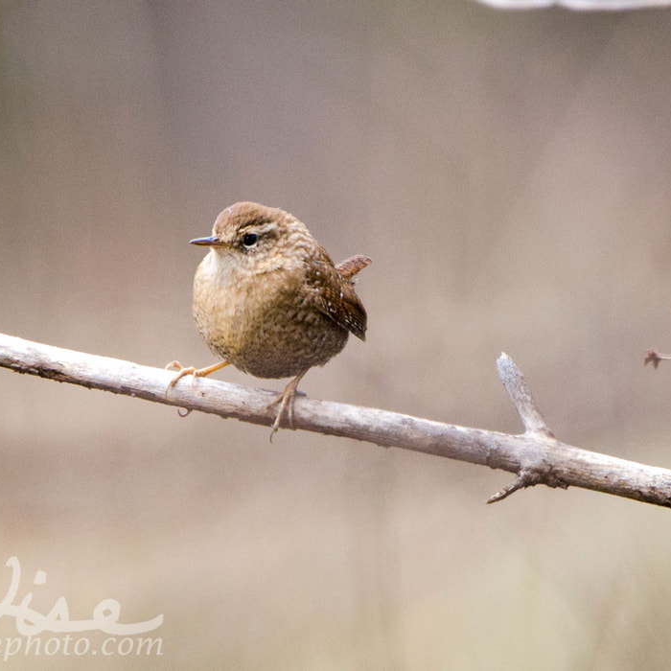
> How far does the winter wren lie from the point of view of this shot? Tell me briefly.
It's about 0.32m away.
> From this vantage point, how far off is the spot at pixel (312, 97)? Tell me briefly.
Somewhere near 0.47m.
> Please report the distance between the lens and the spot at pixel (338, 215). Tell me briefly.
Maybe 0.47m.
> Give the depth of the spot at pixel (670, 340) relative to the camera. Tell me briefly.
Depth: 0.47m.
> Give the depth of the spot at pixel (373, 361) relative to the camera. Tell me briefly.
Somewhere near 0.46m.
